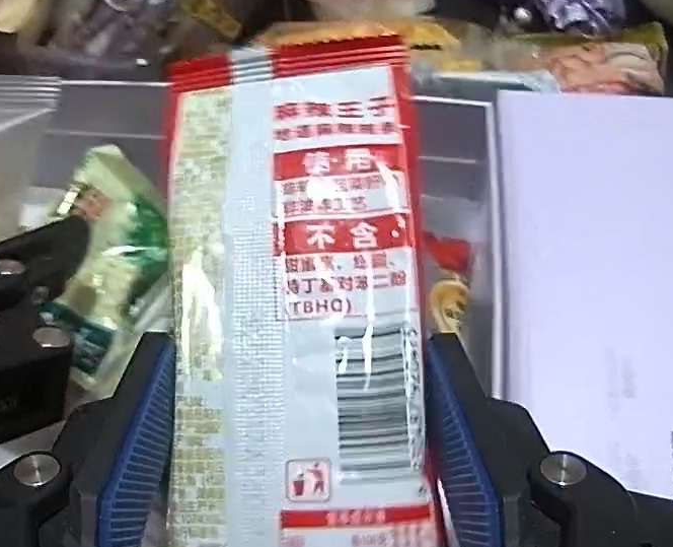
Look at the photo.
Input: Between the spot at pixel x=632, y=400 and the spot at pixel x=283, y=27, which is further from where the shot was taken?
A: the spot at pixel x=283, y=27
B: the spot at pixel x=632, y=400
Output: A
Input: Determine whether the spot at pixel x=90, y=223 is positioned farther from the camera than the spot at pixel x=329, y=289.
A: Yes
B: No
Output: A
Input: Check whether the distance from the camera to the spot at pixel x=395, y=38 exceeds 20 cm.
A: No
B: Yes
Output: A
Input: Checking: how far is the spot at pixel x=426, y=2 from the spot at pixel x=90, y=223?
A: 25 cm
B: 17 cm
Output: B
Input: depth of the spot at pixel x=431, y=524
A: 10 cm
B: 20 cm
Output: A
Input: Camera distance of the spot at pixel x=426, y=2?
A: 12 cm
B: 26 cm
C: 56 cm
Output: B
